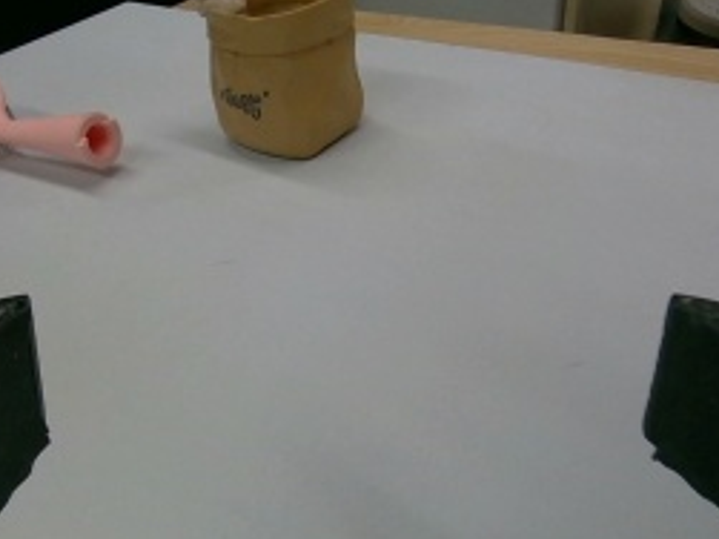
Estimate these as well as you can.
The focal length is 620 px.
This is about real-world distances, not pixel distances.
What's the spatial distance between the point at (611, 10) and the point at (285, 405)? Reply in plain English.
The Euclidean distance from the point at (611, 10) to the point at (285, 405) measures 162 cm.
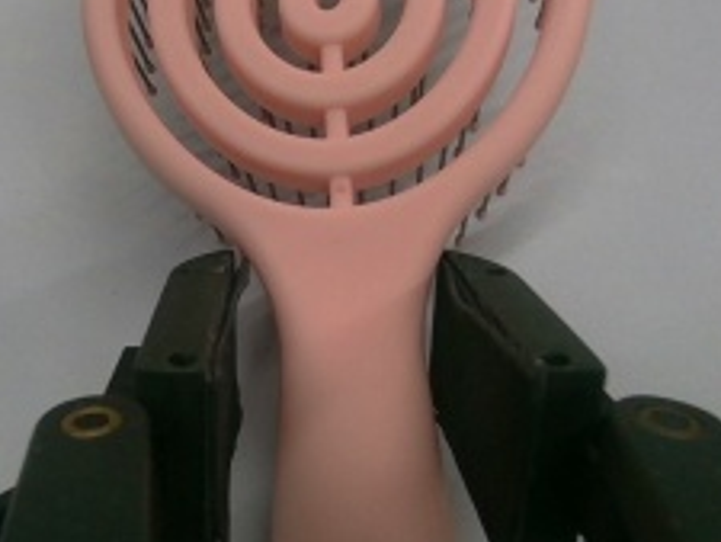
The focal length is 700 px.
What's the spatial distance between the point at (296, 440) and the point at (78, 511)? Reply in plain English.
The Euclidean distance from the point at (296, 440) to the point at (78, 511) measures 3 cm.
